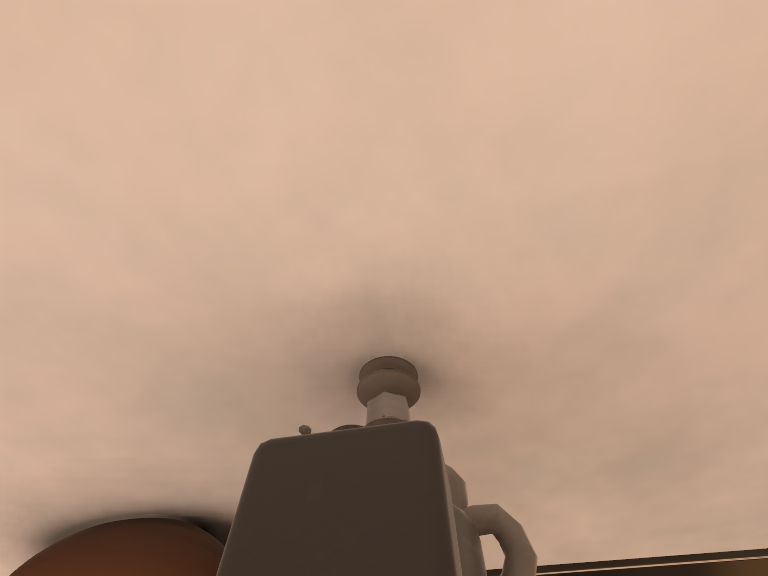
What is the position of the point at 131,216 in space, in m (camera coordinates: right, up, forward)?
(-0.062, 0.018, 0.096)

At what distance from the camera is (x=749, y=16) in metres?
0.073

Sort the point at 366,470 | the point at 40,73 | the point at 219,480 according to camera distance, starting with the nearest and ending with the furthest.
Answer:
the point at 366,470 < the point at 40,73 < the point at 219,480

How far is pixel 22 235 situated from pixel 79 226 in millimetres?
16

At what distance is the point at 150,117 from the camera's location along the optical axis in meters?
0.083

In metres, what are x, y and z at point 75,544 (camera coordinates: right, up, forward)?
(-0.135, -0.112, 0.171)

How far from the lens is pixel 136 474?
161 mm

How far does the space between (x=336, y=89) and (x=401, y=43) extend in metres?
0.015

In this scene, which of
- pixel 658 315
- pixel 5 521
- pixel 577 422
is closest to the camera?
pixel 658 315

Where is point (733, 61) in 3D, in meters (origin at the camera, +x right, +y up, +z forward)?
(0.069, 0.045, 0.077)

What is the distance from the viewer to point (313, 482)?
58mm

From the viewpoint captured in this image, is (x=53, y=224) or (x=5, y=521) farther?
(x=5, y=521)

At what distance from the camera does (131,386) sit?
5.15 inches

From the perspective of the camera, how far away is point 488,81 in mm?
79

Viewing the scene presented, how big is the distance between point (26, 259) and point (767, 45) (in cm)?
17.5

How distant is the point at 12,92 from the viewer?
8.1cm

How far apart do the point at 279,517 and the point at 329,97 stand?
76 mm

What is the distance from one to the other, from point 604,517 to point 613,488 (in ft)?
0.083

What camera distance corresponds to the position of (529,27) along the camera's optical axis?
7.4 centimetres

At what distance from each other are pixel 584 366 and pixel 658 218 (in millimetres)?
51

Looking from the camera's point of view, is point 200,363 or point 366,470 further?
point 200,363

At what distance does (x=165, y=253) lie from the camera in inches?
4.01

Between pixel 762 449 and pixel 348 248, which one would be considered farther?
pixel 762 449
